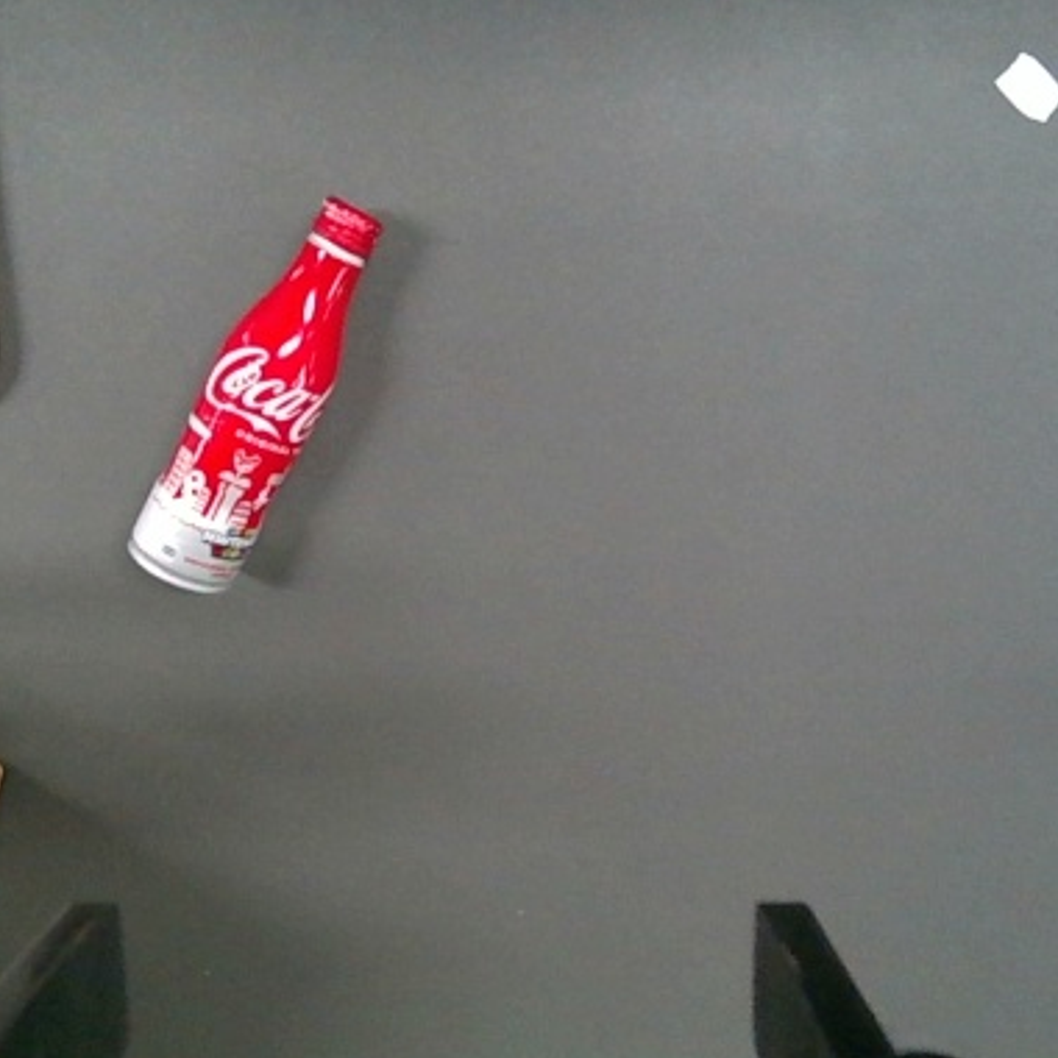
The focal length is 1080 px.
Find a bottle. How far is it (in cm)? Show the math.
Location: (268, 388)
Edges: (169, 579), (359, 211)
Size in pixels = √((359 − 169)² + (579 − 211)²) = 414 px
Actual size ≈ 18.5 cm
Distance = focal length × actual size / size in pixels = 1080 × 18.5 / 414 = 48.3 cm
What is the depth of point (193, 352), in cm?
51.0
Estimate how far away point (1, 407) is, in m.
0.519
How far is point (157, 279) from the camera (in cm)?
50.2
